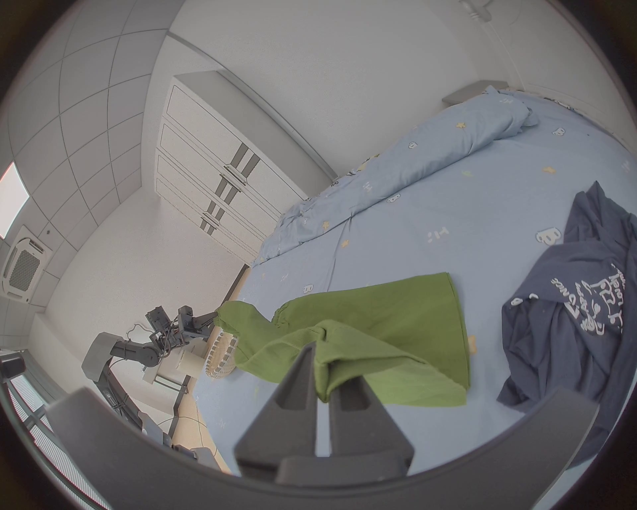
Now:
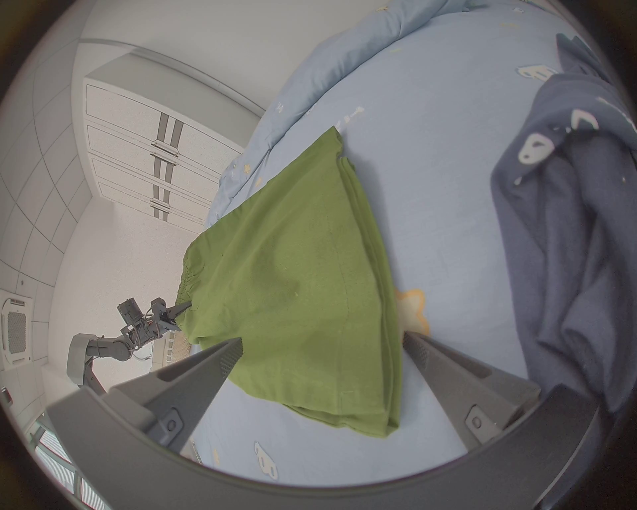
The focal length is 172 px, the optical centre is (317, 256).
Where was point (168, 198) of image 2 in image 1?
[221, 216]
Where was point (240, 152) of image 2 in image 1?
[303, 198]
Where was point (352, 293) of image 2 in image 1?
[451, 336]
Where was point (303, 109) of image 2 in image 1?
[387, 195]
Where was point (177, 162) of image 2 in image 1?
[242, 189]
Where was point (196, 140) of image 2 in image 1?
[267, 177]
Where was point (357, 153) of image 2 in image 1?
[446, 267]
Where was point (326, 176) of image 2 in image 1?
[436, 282]
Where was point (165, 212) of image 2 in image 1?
[212, 227]
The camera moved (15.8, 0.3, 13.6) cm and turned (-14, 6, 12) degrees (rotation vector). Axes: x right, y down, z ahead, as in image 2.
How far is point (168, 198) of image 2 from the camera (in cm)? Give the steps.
Match in image 1: (221, 216)
Lens distortion: too large to triangulate
Depth: about 133.9 cm
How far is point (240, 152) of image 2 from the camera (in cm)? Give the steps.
Match in image 1: (303, 198)
Lens distortion: too large to triangulate
Depth: about 99.8 cm
